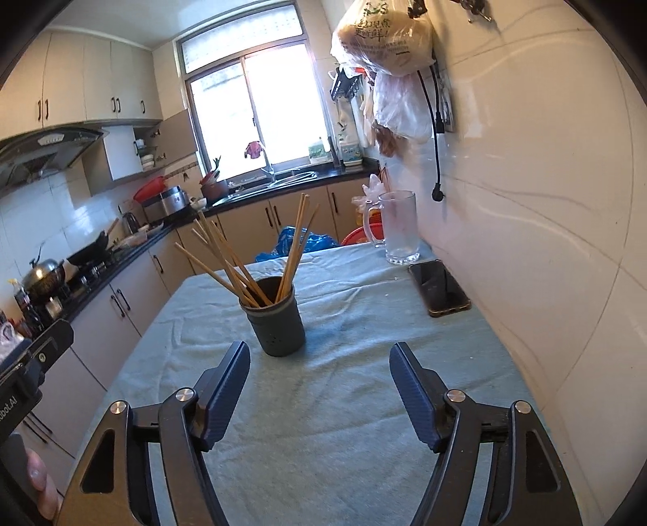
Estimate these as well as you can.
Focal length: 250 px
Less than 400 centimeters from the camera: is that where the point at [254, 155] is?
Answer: Yep.
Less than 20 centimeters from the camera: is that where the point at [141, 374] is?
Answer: Nope.
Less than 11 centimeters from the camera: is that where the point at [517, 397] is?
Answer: Nope.
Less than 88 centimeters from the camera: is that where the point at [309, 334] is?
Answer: Yep.
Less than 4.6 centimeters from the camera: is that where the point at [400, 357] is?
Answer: Nope.
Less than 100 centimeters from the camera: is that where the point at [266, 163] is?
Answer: Nope.
